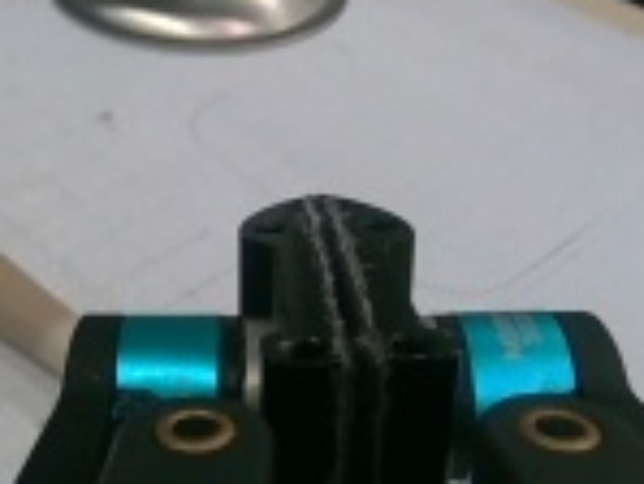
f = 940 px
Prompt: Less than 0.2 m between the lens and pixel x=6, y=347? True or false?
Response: false

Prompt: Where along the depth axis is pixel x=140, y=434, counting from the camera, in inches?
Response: ~2.6 in

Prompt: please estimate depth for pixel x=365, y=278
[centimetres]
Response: ~8.3 cm

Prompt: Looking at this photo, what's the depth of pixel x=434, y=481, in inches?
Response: ~3.1 in

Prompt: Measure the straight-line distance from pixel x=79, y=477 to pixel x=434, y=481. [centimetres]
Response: ~2.9 cm

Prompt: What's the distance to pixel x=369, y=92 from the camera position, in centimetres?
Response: ~40.1 cm

